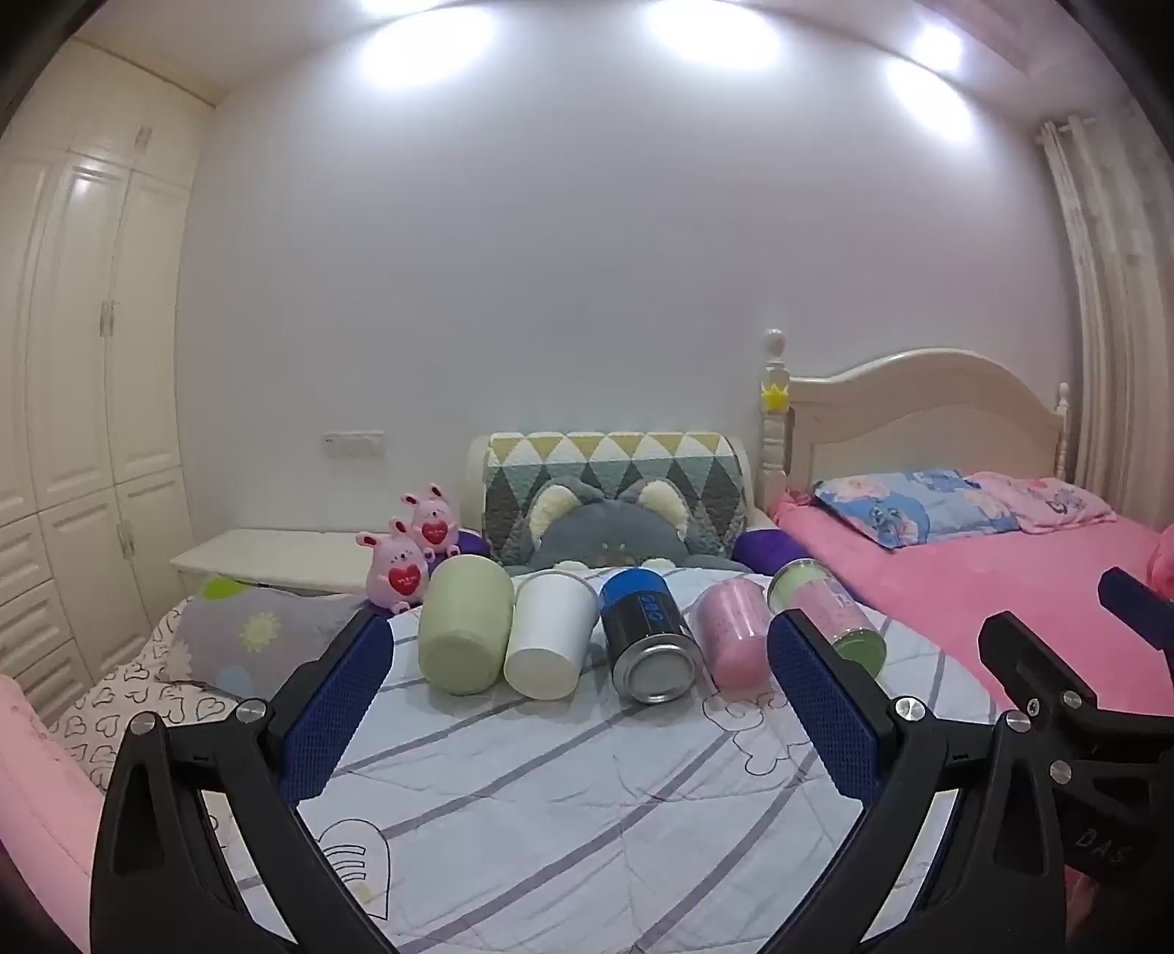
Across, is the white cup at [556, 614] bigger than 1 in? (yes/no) yes
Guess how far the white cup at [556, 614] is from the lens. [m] approx. 0.319 m
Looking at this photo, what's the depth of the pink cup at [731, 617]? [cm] approx. 30.6 cm
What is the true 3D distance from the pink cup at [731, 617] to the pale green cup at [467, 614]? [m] approx. 0.192 m
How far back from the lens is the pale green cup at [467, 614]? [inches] approx. 12.2 in
